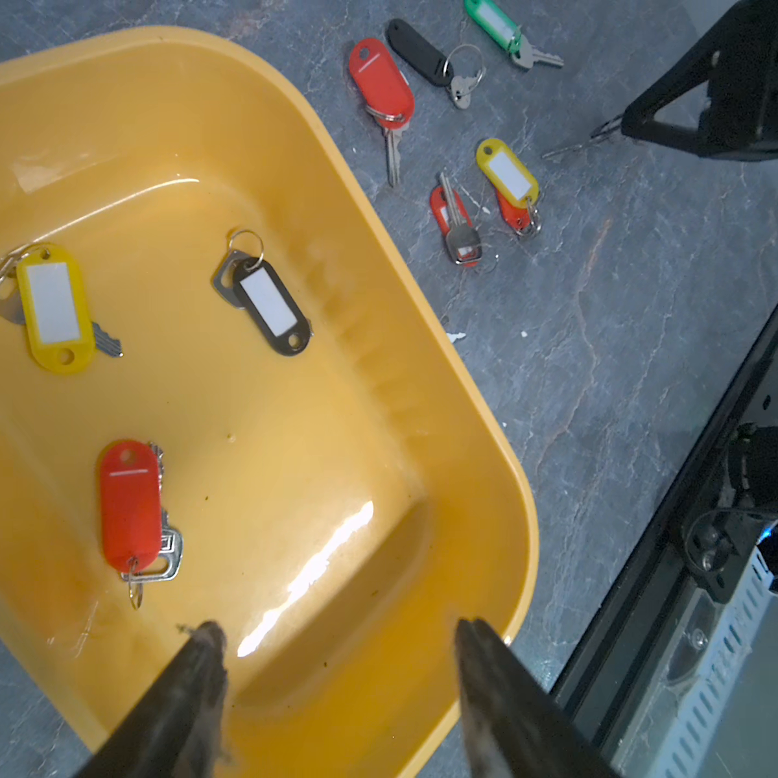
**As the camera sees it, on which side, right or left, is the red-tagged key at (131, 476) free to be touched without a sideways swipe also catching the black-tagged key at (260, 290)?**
Left.

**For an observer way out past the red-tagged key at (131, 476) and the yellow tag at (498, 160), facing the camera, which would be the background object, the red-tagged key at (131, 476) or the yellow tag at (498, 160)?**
The red-tagged key.

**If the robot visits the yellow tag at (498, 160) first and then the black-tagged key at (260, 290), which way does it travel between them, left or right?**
Left.

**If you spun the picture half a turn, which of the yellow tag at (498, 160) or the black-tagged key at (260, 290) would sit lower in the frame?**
The yellow tag.

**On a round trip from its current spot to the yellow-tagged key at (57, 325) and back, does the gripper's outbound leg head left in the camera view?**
Yes.

